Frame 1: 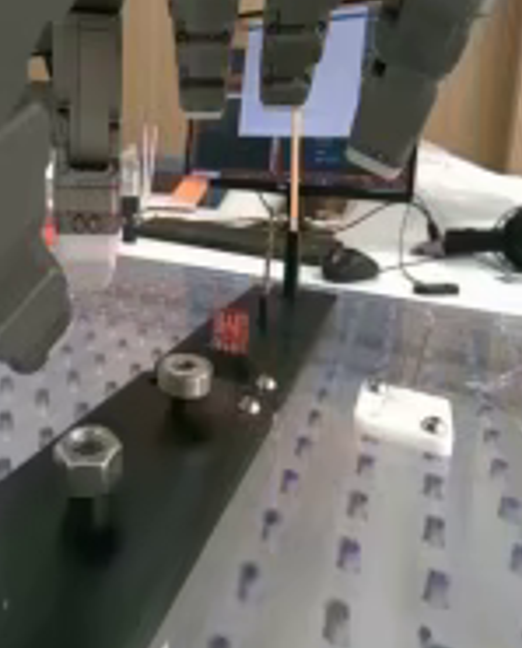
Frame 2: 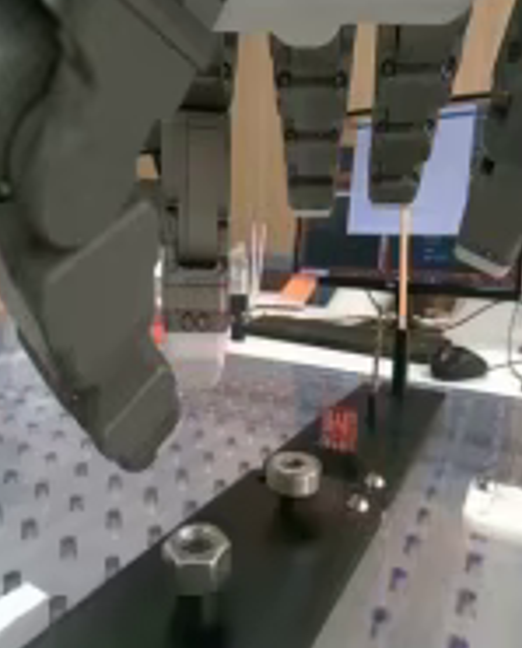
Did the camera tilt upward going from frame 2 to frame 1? No.
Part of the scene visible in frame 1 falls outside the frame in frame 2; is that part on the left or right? Right.
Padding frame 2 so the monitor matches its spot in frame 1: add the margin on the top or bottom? Bottom.
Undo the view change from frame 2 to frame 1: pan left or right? Left.
